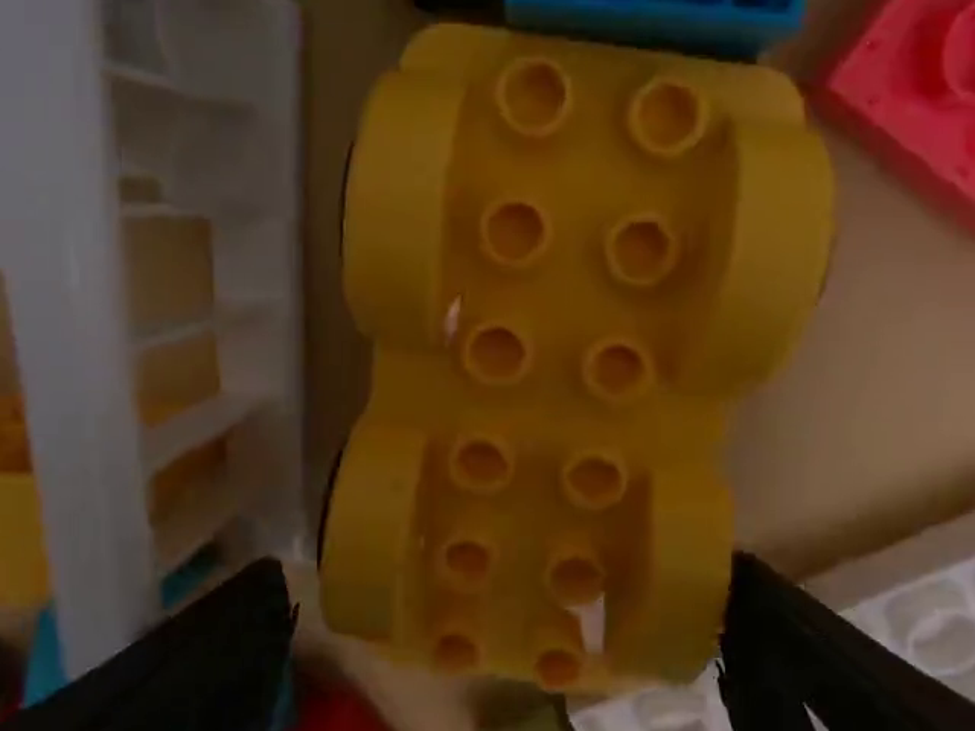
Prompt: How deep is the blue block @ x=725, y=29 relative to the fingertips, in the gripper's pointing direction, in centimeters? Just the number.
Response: 0.9

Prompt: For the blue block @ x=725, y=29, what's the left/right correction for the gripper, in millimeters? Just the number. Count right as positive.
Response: +26

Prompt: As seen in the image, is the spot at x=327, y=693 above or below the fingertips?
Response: below

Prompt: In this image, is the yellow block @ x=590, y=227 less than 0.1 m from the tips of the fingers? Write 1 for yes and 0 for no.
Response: 1

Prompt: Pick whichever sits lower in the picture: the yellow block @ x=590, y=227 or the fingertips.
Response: the fingertips

